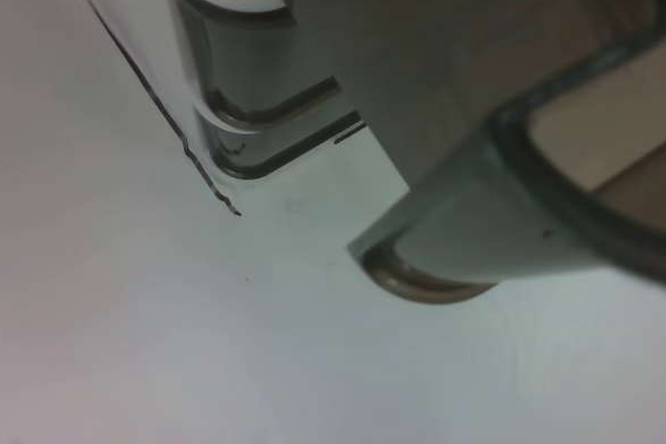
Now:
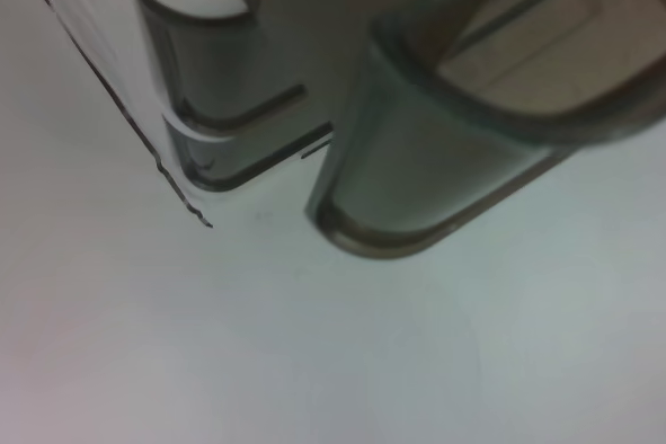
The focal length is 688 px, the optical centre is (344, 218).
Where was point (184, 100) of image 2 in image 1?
[216, 91]
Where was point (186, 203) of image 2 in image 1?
[214, 189]
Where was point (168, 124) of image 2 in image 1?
[198, 114]
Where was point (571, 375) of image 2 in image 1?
[612, 380]
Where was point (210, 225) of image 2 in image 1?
[238, 214]
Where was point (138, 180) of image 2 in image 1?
[163, 163]
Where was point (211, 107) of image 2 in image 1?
[244, 100]
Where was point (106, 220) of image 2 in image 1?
[130, 204]
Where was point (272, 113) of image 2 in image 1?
[308, 103]
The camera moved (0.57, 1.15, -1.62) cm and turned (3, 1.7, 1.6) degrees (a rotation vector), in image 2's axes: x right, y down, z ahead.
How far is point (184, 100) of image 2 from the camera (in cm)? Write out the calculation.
Match in image 1: (216, 91)
Lens distortion: small
With the camera's turn undone = (216, 91) rotated by (-3, -1.7, -1.6) degrees = (193, 131)
Shift in y = 131 - 100 = 31 px
Pixels from centre = 131 - 218 = -87 px
Depth = (focal length * move down - pixels from centre * move ahead) / shift = (688 * 1.15 - (-87) * (-1.62)) / 31 = (791.2 - 140.94) / 31 = 650.26 / 31 = 21.0 cm
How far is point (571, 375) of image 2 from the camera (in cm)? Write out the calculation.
Match in image 1: (612, 380)
Lens distortion: small
With the camera's turn undone = (612, 380) rotated by (-3, -1.7, -1.6) degrees = (597, 409)
Shift in y = 409 - 375 = 34 px
Pixels from centre = 409 - 218 = 191 px
Depth = (focal length * move down - pixels from centre * move ahead) / shift = (688 * 1.15 - 191 * (-1.62)) / 34 = (791.2 - (-309.42)) / 34 = 1100.62 / 34 = 32.4 cm
